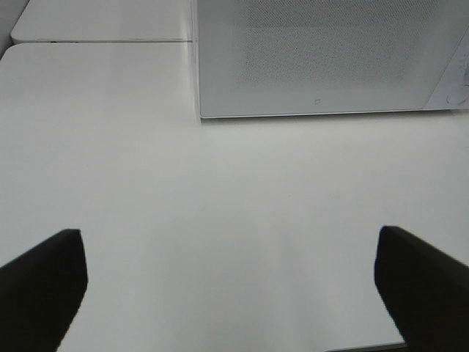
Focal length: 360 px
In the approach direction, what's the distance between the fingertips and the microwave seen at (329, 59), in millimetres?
390 millimetres

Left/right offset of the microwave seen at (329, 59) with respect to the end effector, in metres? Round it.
right: 0.13 metres

